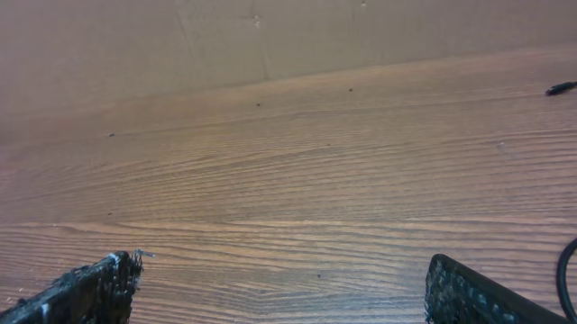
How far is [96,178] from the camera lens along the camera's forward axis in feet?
1.408

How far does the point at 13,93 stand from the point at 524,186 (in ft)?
3.421

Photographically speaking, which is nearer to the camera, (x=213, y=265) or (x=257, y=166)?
(x=213, y=265)

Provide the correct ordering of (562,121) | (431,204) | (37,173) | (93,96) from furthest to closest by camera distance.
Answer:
(93,96) → (37,173) → (562,121) → (431,204)

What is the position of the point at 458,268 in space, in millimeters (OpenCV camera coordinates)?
(48, 30, 80)

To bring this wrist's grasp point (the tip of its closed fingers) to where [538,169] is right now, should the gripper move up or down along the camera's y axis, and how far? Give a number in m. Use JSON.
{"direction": "up", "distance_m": 0.026}

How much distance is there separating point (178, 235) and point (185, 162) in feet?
0.453

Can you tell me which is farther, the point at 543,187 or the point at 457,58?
the point at 457,58

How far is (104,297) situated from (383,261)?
8.28 inches

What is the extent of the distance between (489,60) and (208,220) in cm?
50.2

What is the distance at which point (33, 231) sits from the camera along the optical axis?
0.358m

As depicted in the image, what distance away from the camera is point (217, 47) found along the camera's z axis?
580 mm

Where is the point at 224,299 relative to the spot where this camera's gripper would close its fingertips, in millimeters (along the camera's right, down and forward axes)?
(-50, 79, 144)

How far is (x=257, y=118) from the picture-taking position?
47.8 cm

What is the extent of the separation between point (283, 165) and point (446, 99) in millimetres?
250

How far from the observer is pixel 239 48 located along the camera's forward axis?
574 millimetres

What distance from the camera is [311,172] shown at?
34.3cm

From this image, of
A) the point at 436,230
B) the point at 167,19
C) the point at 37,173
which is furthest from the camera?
the point at 167,19

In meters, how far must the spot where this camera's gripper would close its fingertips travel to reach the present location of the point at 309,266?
0.162

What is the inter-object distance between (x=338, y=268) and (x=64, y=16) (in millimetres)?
721

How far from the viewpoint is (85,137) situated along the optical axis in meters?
0.560

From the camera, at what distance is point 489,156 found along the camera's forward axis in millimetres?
305

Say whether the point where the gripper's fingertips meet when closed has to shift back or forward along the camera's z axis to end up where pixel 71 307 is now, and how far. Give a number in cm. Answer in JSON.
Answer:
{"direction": "back", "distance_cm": 3.1}

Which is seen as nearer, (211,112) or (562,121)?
(562,121)

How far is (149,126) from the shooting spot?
538 millimetres

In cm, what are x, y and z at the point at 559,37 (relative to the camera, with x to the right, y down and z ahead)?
(44.5, -20.1, 47.2)

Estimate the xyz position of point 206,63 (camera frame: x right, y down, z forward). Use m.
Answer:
(-0.163, -0.201, 0.603)
